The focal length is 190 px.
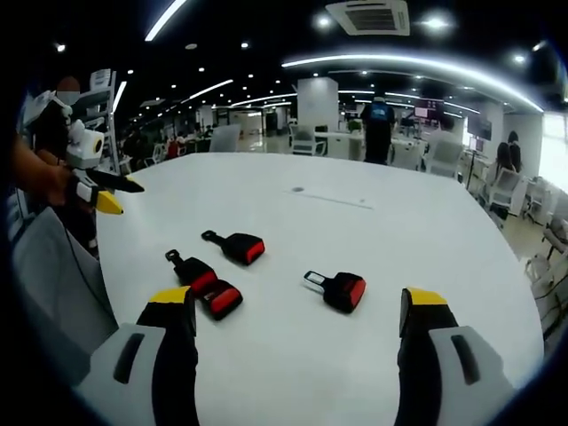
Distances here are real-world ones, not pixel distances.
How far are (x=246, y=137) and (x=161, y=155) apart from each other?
9.672 ft

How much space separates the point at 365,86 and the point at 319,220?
6408mm

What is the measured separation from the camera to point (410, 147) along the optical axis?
8.536 ft

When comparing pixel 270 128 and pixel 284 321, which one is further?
pixel 270 128

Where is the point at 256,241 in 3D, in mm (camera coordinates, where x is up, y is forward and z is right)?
(-58, 329, -60)

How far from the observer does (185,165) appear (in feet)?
4.152

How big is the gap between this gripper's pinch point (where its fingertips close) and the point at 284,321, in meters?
0.121

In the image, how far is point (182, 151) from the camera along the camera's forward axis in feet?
13.608

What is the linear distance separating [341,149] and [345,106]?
341.1 centimetres

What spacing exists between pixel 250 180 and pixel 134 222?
503 millimetres

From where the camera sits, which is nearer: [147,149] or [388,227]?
[388,227]

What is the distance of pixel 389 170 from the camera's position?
3.140ft

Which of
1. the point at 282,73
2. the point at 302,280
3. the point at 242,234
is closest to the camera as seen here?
the point at 302,280

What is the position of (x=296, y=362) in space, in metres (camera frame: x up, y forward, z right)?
(-0.171, 0.158, 0.007)

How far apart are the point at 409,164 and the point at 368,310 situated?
126.22 inches

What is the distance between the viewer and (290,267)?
0.310 metres

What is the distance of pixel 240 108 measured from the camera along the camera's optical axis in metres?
6.110

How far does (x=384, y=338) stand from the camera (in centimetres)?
17.2

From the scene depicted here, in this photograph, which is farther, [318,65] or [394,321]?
[318,65]

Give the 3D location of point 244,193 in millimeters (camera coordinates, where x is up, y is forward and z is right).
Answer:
(57, 650, -162)

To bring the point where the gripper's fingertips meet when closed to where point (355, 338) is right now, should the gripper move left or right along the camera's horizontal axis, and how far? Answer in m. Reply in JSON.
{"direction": "right", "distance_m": 0.076}

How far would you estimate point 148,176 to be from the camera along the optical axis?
1077mm

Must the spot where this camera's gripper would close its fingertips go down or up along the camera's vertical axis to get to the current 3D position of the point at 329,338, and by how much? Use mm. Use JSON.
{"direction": "down", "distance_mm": 95}

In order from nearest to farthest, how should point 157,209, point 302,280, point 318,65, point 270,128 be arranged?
point 302,280
point 157,209
point 318,65
point 270,128

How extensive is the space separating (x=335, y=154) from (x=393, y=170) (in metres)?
2.445

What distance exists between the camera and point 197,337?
6.99 inches

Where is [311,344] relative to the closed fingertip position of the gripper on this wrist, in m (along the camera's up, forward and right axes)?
(-0.099, 0.054, 0.020)
